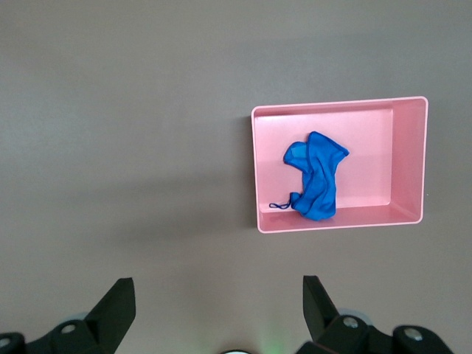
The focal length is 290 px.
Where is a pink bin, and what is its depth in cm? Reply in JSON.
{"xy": [409, 162], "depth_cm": 56.3}
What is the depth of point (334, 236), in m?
0.66
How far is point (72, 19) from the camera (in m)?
0.58
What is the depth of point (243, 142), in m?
0.62
